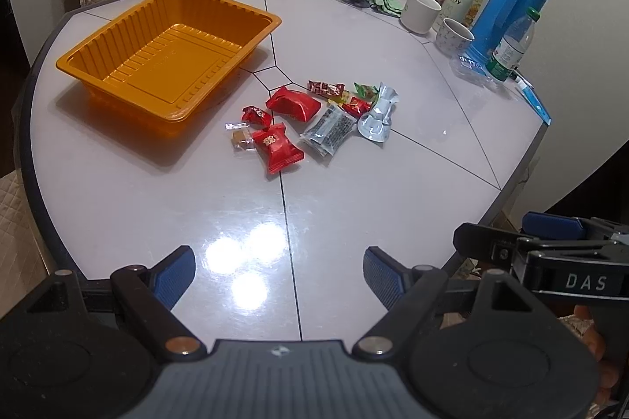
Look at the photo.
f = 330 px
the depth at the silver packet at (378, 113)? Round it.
47 centimetres
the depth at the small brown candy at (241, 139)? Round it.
40 centimetres
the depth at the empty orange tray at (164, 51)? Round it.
48 centimetres
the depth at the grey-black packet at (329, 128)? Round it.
42 centimetres
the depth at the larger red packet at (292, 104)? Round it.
43 centimetres
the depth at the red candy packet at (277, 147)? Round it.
39 centimetres
